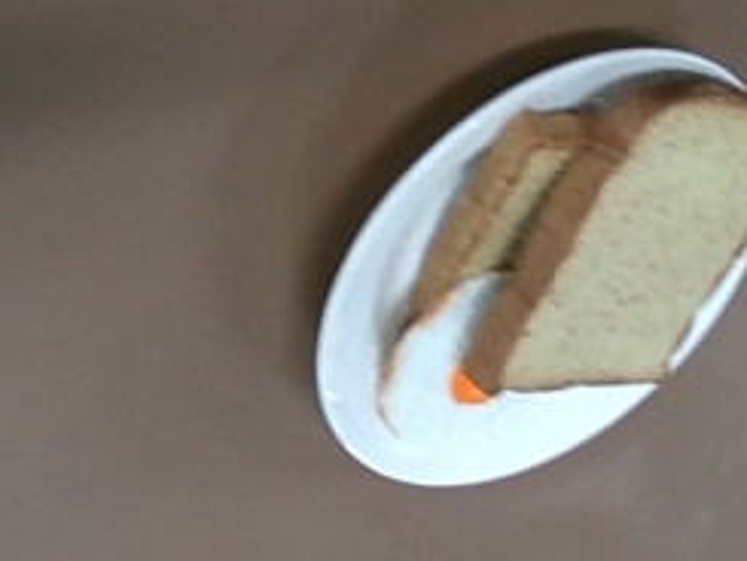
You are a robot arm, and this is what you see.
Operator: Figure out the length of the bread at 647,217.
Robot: 13.9 cm.
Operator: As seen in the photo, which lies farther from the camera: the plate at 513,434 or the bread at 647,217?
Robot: The plate.
